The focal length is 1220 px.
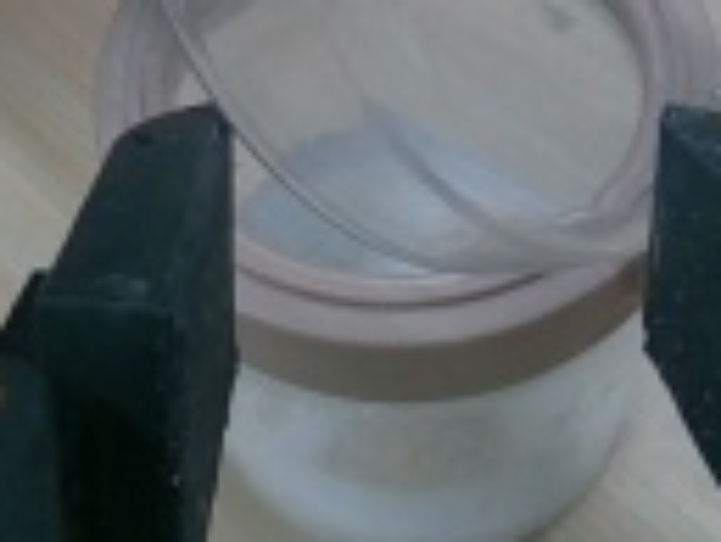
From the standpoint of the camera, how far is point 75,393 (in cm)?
7.2

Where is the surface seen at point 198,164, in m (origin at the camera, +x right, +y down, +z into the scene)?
(-0.012, -0.008, 0.089)

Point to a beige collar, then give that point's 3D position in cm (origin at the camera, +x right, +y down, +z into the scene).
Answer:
(416, 343), at (0.7, 0.8, 14.7)

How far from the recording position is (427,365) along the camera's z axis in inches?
5.91

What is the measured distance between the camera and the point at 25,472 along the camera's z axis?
64 mm

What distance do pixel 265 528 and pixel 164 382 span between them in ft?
0.509

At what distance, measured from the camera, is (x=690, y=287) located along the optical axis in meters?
0.092

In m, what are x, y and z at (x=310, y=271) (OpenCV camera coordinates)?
(-0.006, 0.000, 0.149)

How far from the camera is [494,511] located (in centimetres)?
19.9

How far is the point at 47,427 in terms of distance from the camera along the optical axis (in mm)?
67

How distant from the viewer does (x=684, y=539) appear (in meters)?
0.217

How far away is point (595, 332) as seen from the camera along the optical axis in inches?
6.16
